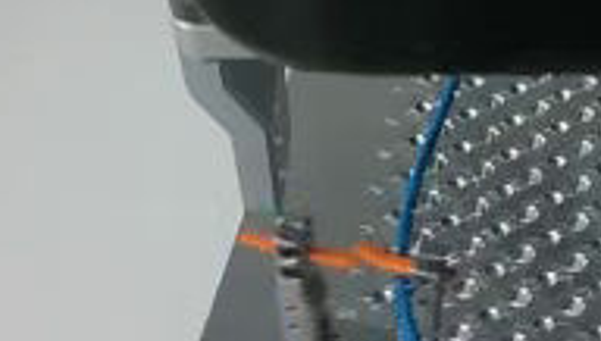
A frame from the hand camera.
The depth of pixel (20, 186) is 42 cm.
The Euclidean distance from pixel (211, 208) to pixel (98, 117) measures 8 cm.
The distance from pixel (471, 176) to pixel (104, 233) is 15 cm.
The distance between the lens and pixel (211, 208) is 41 cm.
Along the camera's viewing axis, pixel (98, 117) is 45 cm out.
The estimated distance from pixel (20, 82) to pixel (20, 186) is 7 cm.
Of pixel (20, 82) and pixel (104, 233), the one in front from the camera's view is pixel (104, 233).
